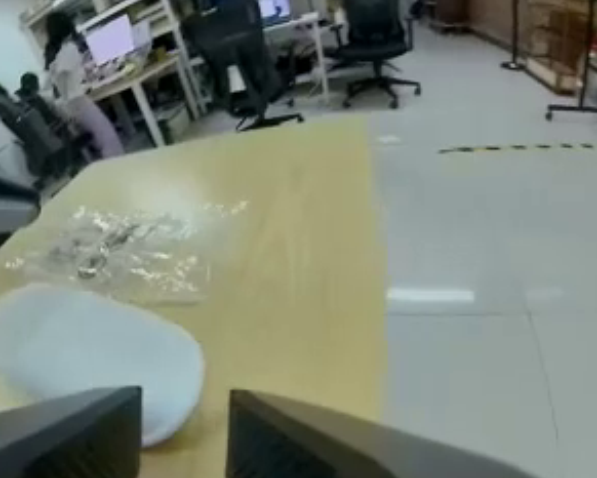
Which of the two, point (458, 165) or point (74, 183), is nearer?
point (74, 183)

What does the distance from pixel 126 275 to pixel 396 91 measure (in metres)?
2.831

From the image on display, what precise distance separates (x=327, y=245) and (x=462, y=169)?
161.4cm

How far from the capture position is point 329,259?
0.896 ft

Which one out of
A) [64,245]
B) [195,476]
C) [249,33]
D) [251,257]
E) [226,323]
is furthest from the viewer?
[249,33]

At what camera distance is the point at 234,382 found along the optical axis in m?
0.195

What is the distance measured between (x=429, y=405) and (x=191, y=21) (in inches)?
80.24

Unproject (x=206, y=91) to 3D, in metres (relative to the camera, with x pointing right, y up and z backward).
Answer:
(-0.910, 1.599, -3.022)

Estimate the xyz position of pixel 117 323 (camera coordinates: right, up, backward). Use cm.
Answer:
(-14.1, -7.0, -21.4)

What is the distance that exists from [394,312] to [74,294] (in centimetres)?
100.9

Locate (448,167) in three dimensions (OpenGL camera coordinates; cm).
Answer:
(79.6, 36.3, -164.6)

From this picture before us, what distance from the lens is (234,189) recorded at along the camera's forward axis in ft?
1.267

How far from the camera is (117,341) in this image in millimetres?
204

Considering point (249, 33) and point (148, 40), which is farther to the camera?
point (148, 40)

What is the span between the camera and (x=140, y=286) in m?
0.278

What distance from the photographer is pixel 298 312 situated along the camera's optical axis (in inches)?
9.24

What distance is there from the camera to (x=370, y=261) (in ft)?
0.870

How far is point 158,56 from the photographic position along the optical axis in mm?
2339

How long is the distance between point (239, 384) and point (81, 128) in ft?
8.510

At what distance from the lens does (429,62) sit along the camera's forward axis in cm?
308.4

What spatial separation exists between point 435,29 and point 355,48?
9.931 feet

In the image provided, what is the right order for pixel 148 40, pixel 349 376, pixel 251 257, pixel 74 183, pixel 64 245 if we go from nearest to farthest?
1. pixel 349 376
2. pixel 251 257
3. pixel 64 245
4. pixel 74 183
5. pixel 148 40

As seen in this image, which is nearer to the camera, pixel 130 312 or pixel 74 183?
pixel 130 312
